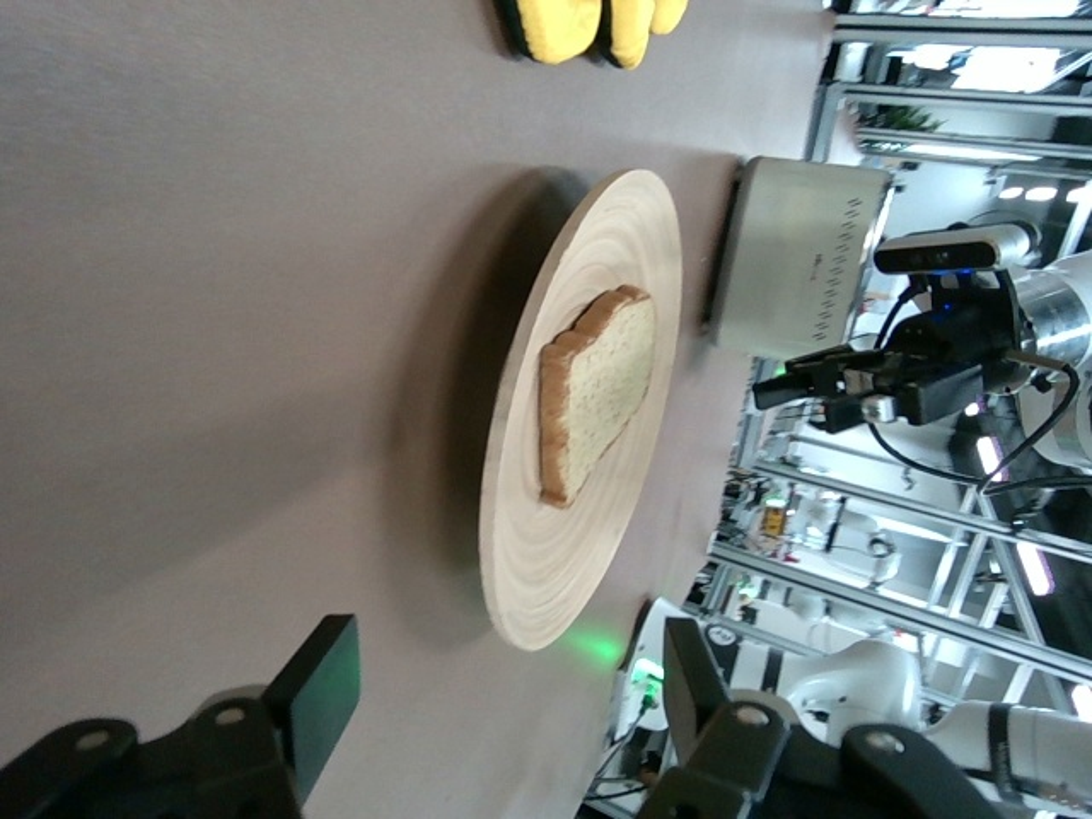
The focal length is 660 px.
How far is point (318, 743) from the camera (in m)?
0.129
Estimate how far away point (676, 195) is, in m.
0.609
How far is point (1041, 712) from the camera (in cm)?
62.8
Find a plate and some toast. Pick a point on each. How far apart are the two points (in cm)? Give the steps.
Plate: pixel (563, 563), depth ≈ 46.7 cm
Toast: pixel (598, 393), depth ≈ 42.8 cm
Difference in the image plane ≈ 12.1 cm
Depth difference = 46.7 - 42.8 = 3.9 cm
Distance = √(difference in the image plane² + depth difference²) = √(12.1² + 3.9²) = 12.7 cm
